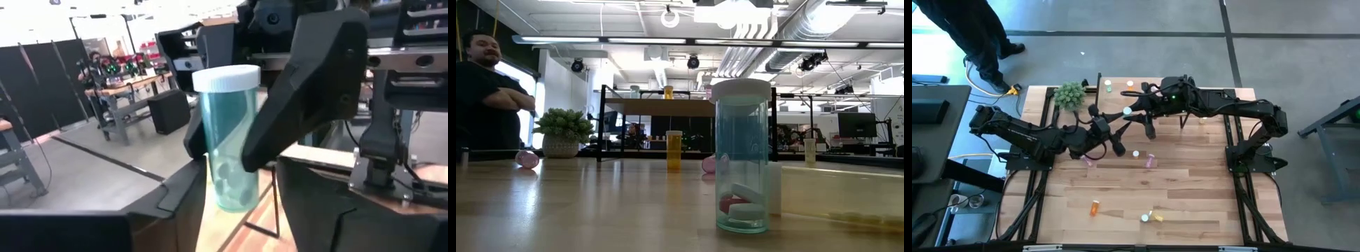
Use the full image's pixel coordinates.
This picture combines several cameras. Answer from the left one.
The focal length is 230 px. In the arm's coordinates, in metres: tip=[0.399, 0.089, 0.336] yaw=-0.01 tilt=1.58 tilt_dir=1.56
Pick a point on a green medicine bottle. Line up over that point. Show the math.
Green medicine bottle: at (230, 133)
Spot straight below the gripper: (246, 167)
Gap right in the picture ≈ -0.005 m
Gap up in the picture ≈ -0.003 m
Picture right, in the arm's axes = (cos(yaw), sin(yaw)) = (cos(-0.01), sin(-0.01)) = (1.000, -0.010)
Picture up, in the arm's axes = (-sin(yaw), cos(yaw)) = (0.010, 1.000)
Move = gap right × picture right + gap up × picture up = -0.005 × (1.000, -0.010) + (-0.003) × (0.010, 1.000) = (-0.005, -0.003) m
New position = tip + move = (0.399, 0.089) + (-0.005, -0.003) = (0.394, 0.086) m
Distance to move = √((-0.005)² + (-0.003)²) = 0.006 m
Lined up before the move (within 0.02 m)? 0.006 < 0.02, so yes
